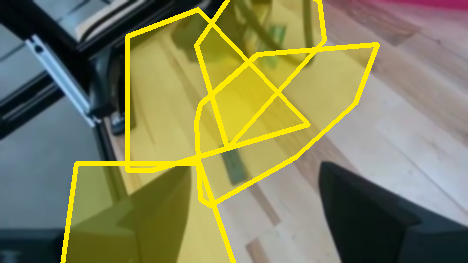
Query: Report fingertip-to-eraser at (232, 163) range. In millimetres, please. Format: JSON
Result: {"value_mm": 208}
